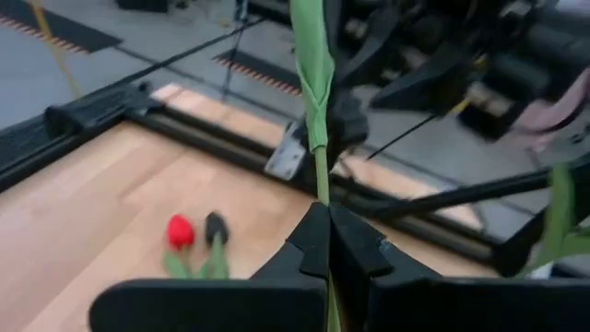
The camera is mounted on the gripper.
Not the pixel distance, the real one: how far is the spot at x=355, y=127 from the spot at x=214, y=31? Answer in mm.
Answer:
3530 millimeters
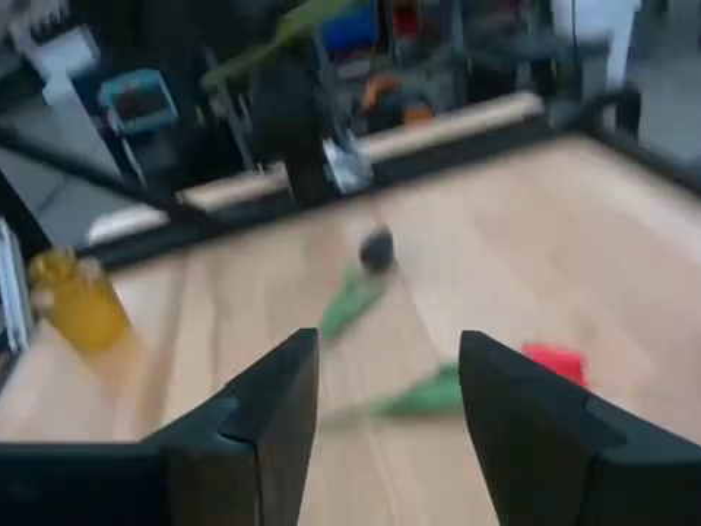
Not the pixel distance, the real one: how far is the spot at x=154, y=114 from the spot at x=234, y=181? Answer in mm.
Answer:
1936 millimeters
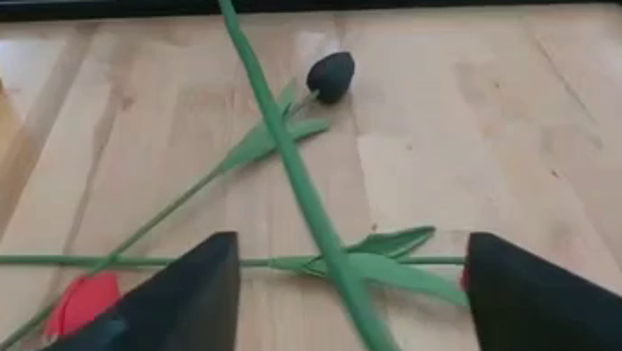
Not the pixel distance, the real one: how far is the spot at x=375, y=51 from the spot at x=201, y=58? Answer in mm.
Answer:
159 millimeters
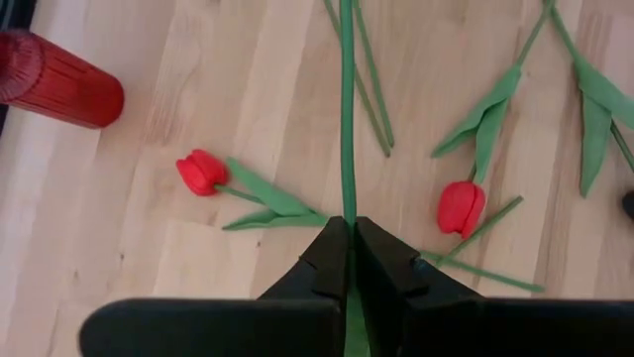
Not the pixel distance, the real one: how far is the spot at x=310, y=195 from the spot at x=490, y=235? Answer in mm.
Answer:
159 millimeters
